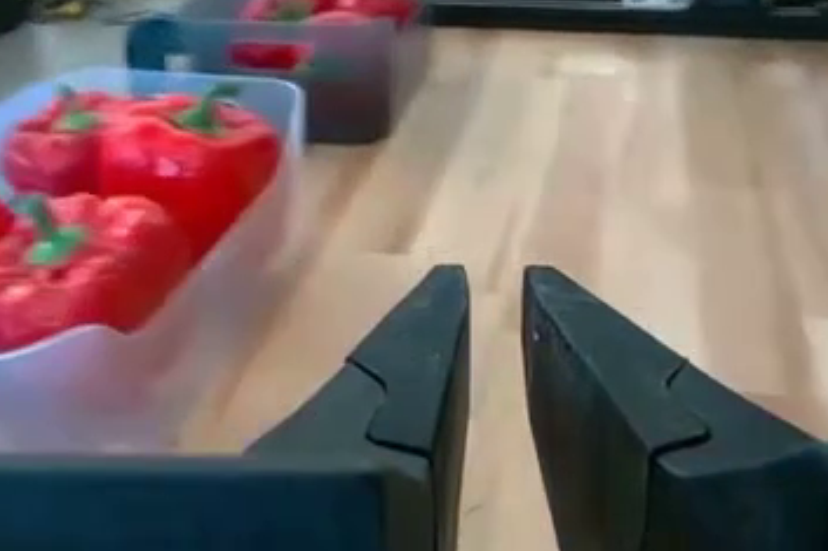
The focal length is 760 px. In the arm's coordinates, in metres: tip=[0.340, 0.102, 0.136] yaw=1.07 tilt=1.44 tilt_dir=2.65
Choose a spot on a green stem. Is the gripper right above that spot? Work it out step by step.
Green stem: pixel (59, 237)
Going straight down, the gripper lands: below the image
Error right in the image ≈ -0.136 m
Error up in the image ≈ 0.120 m
Image right, in the arm's axes = (cos(yaw), sin(yaw)) = (cos(1.07), sin(1.07)) = (0.480, 0.877)
Image up, in the arm's axes = (-sin(yaw), cos(yaw)) = (-0.877, 0.480)
Move = error right · image right + error up · image up = -0.136 · (0.480, 0.877) + 0.120 · (-0.877, 0.480) = (-0.171, -0.062) m
Target = tip + move = (0.340, 0.102) + (-0.171, -0.062) = (0.169, 0.040) m
Length of the move = √((-0.171)² + (-0.062)²) = 0.182 m
Lined up (within 0.02 m)? 0.182 ≥ 0.02, so no
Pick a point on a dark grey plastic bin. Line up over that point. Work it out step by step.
Dark grey plastic bin: pixel (362, 73)
Going straight down, the gripper lands: below the image
Error right in the image ≈ -0.060 m
Error up in the image ≈ 0.342 m
Image right, in the arm's axes = (cos(yaw), sin(yaw)) = (cos(1.07), sin(1.07)) = (0.480, 0.877)
Image up, in the arm's axes = (-sin(yaw), cos(yaw)) = (-0.877, 0.480)
Move = error right · image right + error up · image up = -0.060 · (0.480, 0.877) + 0.342 · (-0.877, 0.480) = (-0.329, 0.112) m
Target = tip + move = (0.340, 0.102) + (-0.329, 0.112) = (0.011, 0.214) m
Length of the move = √((-0.329)² + 0.112²) = 0.348 m
Lined up before the move (within 0.02 m)? 0.348 ≥ 0.02, so no
